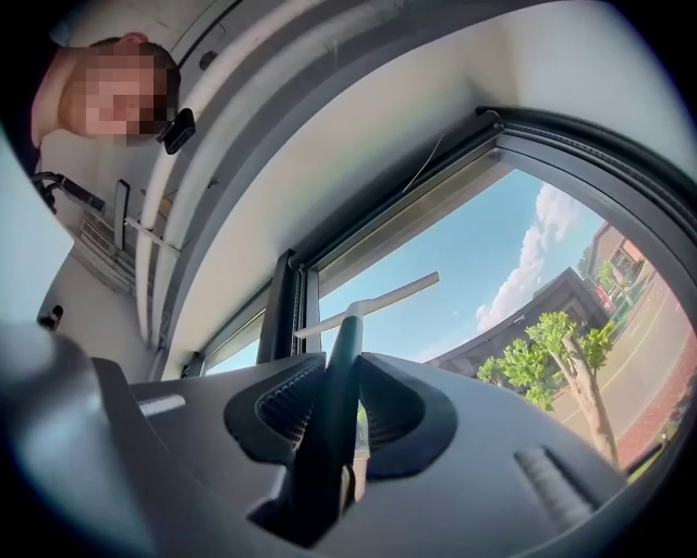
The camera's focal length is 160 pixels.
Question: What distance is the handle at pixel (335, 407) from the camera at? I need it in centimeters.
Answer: I'd estimate 8.2 cm.

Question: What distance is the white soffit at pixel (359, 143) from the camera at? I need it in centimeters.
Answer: I'd estimate 38.8 cm.

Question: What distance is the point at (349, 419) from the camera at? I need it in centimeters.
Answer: I'd estimate 7.5 cm.

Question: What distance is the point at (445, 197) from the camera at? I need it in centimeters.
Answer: I'd estimate 43.4 cm.

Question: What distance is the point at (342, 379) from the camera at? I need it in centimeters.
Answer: I'd estimate 9.8 cm.

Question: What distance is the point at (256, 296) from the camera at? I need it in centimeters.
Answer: I'd estimate 74.0 cm.

